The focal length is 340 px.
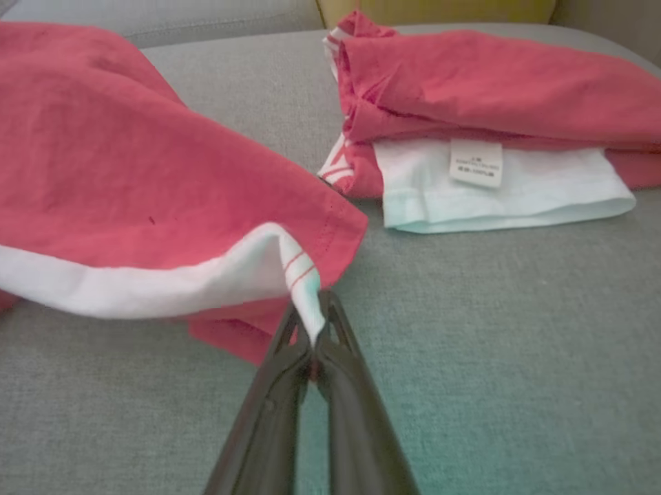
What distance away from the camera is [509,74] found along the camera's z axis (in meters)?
0.20

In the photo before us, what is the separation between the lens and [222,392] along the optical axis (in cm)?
12.9

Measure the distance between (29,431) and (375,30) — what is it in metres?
0.28

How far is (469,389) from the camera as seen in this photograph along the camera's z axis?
132mm

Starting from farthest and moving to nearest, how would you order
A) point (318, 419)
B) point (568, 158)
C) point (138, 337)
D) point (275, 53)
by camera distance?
point (275, 53)
point (568, 158)
point (138, 337)
point (318, 419)

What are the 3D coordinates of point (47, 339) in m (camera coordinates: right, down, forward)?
(-0.126, 0.041, 0.139)

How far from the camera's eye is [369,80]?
0.21 meters

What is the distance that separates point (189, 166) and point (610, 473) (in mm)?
202

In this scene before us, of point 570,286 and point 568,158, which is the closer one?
point 570,286

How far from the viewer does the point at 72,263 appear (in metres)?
0.12

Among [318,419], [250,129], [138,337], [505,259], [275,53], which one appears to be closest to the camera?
[318,419]

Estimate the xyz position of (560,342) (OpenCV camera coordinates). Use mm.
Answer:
(96, 40, 143)

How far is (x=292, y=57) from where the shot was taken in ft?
0.96

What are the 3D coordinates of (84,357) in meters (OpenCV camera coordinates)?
(-0.106, 0.047, 0.135)

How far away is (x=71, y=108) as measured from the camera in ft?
0.47

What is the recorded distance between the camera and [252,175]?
0.14 metres

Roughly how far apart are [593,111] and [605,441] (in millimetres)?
155

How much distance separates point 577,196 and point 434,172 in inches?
2.79

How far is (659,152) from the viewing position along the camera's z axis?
0.19 meters

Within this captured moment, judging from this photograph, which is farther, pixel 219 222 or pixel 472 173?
pixel 472 173

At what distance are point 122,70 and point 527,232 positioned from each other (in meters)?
0.21

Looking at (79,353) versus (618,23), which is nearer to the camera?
(79,353)

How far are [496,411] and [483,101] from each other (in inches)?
5.53
